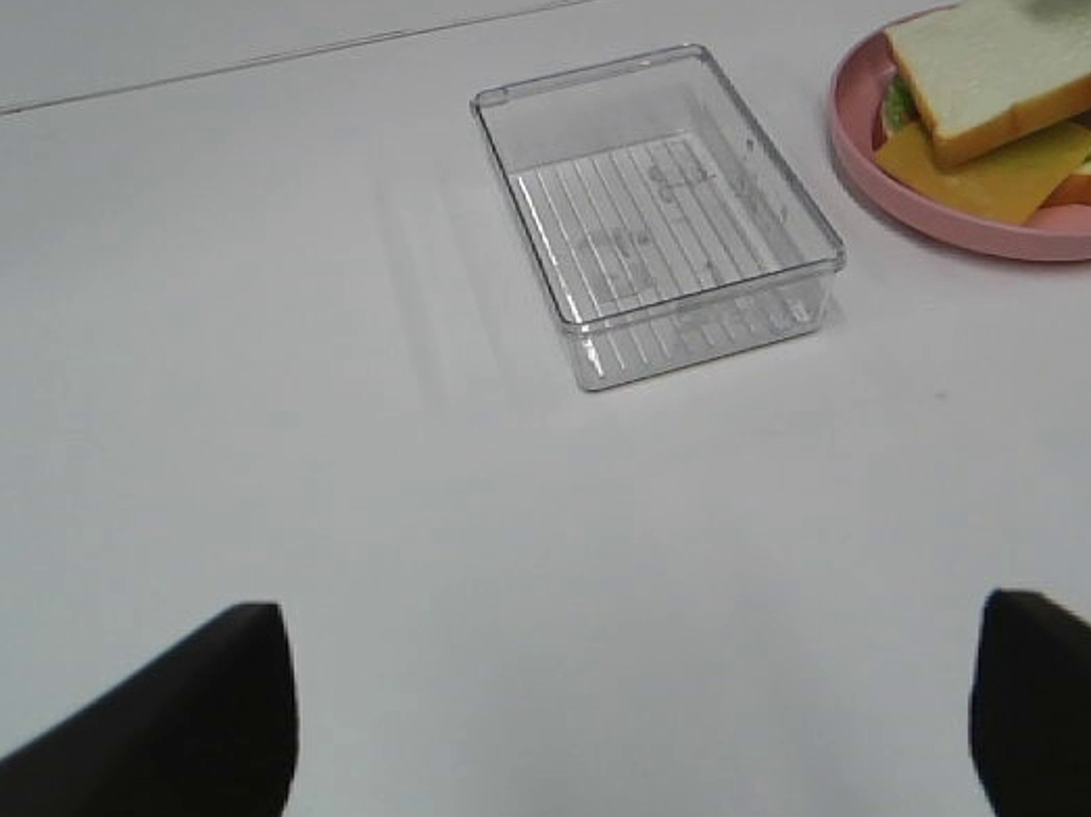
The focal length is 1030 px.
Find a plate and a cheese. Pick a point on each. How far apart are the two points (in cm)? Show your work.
Plate: pixel (1077, 230), depth ≈ 52.0 cm
Cheese: pixel (1002, 184), depth ≈ 52.3 cm
Offset across the image ≈ 4.4 cm
Depth offset = 52.3 - 52.0 = 0.3 cm
Straight-line distance = sqrt(offset across the image^2 + depth offset^2) = sqrt(4.4^2 + 0.3^2) = 4.4 cm
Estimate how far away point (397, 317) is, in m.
0.51
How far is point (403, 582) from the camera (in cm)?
41.1
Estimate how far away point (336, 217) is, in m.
0.56
